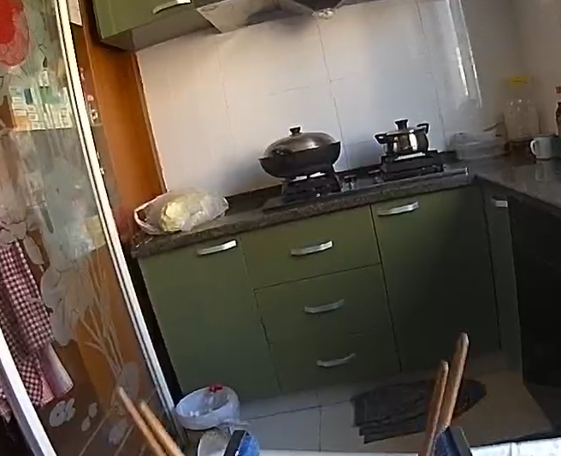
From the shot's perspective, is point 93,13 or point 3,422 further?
point 93,13

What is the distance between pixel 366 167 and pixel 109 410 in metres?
1.43

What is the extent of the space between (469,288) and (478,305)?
79 mm

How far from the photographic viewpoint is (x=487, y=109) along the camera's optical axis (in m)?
2.23

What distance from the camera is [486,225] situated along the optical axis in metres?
1.78

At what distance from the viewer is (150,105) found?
7.728ft

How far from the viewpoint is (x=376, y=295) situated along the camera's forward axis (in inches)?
73.61

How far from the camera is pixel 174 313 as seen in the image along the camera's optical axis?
194.2cm

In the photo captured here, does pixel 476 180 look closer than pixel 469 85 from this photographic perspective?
Yes

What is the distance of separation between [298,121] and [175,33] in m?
0.68

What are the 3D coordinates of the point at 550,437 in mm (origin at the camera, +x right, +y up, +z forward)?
(826, -624, 1373)

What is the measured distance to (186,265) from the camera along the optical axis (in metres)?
1.90

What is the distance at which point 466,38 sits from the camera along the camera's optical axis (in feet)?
7.19

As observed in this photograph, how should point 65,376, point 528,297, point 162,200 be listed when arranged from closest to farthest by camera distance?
point 65,376
point 528,297
point 162,200

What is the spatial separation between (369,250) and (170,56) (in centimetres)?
129.0

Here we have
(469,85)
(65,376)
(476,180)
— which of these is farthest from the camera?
(469,85)

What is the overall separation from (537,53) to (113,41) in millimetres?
1778

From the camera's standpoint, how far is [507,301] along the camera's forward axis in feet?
5.49

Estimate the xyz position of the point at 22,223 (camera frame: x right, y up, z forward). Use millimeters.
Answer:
(-696, 35, 1310)

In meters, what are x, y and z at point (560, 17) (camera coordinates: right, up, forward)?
(1.058, 0.883, 1.763)

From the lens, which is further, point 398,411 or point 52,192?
point 398,411

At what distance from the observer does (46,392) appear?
1.23 meters

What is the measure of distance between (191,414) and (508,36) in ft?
6.92
